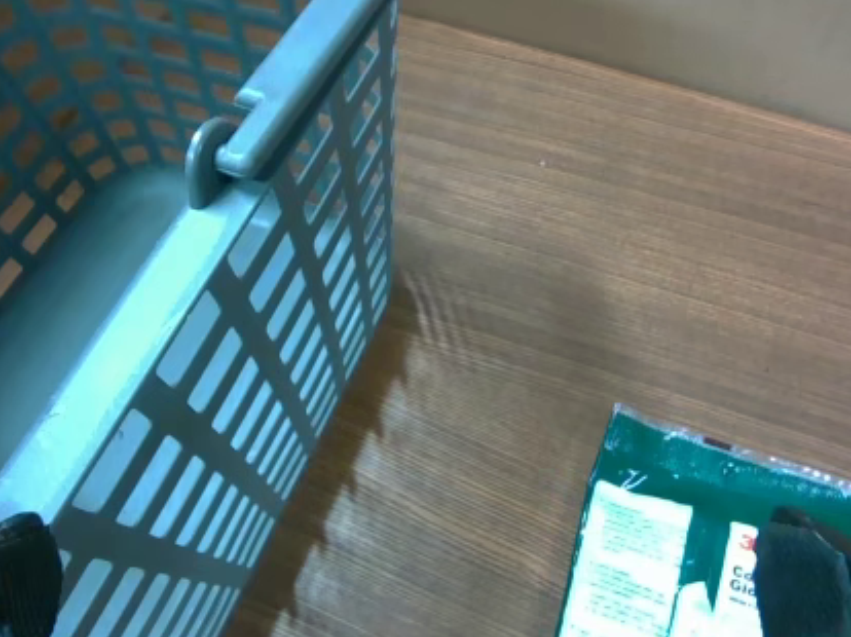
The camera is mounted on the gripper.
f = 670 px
Query: gripper needs to line up with the green packet located at x=683, y=496 — move left or right?
Result: right
Query: Which horizontal direction in the frame leads the basket located at x=70, y=144 to the green packet located at x=683, y=496?
Result: right
Query: If you start at the basket located at x=70, y=144 and move toward the green packet located at x=683, y=496 in the picture, do you go down or up?
Result: down
